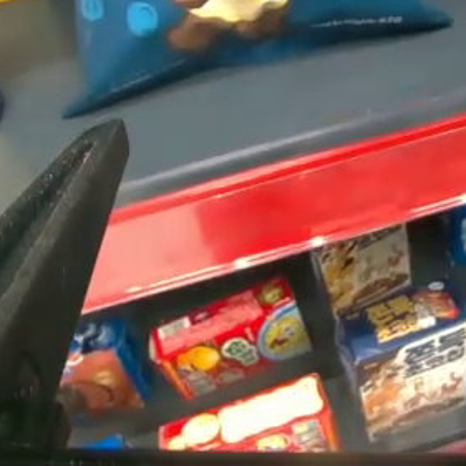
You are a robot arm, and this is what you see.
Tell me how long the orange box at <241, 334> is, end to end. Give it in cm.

15.2 centimetres

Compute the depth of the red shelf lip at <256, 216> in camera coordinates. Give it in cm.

24.6 centimetres

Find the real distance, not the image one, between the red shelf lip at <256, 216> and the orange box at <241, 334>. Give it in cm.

35.5 centimetres

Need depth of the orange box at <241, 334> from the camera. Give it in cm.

56.7 centimetres

